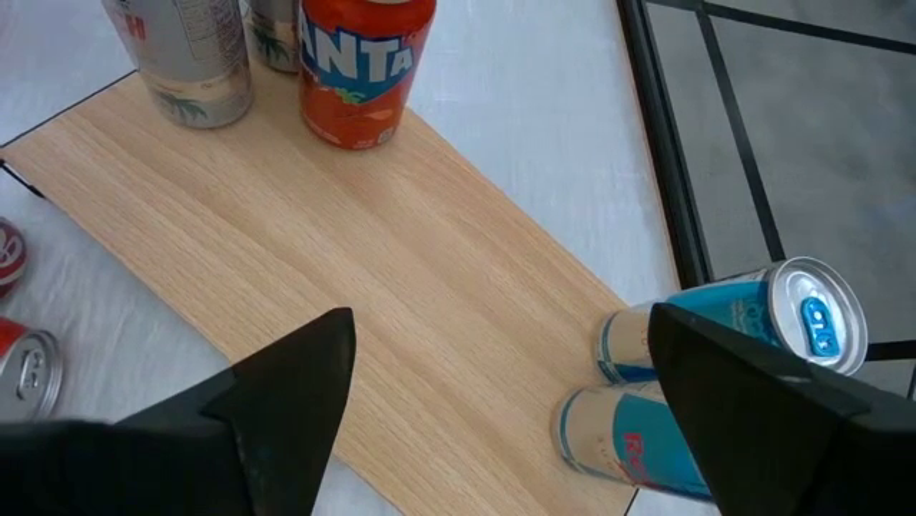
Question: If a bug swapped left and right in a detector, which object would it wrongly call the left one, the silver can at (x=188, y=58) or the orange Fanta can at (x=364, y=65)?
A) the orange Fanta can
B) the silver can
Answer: A

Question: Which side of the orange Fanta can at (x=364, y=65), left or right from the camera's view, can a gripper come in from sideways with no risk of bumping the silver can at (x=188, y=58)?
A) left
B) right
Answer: B

